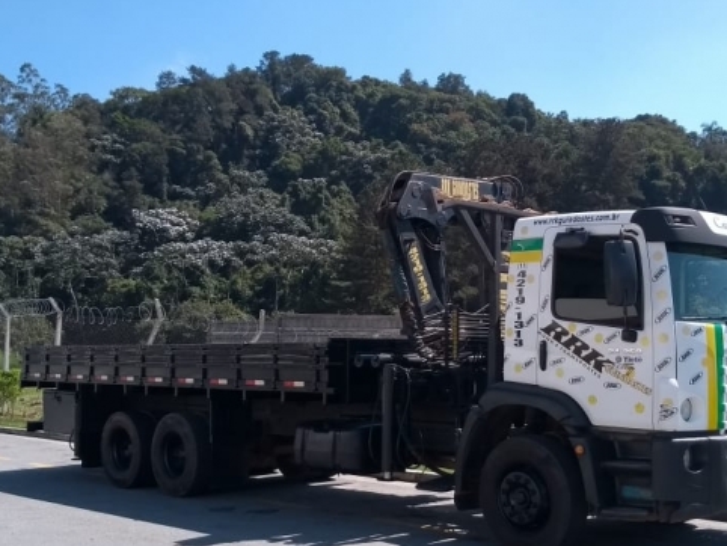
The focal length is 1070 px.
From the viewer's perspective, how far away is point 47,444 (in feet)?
67.8

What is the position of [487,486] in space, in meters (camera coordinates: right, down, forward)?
(1.04, 1.78, 8.82)

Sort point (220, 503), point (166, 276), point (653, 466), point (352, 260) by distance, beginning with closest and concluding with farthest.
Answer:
point (653, 466)
point (220, 503)
point (352, 260)
point (166, 276)

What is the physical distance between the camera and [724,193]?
51.1 m

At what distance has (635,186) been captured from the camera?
47481 mm

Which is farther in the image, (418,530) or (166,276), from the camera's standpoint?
(166,276)

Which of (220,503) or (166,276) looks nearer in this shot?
(220,503)

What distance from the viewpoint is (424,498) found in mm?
12313

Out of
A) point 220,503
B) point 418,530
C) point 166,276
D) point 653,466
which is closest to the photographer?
point 653,466

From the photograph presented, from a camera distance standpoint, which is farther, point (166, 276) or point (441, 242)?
point (166, 276)

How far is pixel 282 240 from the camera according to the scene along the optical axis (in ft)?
220

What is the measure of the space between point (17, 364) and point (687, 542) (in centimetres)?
2988

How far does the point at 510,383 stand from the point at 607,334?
3.36ft

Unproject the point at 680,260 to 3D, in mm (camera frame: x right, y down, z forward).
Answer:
(2450, -101, 8157)

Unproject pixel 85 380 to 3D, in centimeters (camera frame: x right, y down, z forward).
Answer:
(-370, 144, 1436)

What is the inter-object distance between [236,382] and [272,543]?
2724mm

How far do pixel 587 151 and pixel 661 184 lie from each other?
4431mm

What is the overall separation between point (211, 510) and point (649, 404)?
5598 millimetres

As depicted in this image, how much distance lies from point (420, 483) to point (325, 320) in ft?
32.8

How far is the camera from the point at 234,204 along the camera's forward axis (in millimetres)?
78350

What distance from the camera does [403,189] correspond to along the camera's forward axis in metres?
10.9

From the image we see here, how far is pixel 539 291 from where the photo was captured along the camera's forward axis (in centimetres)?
873

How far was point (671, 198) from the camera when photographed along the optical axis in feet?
164
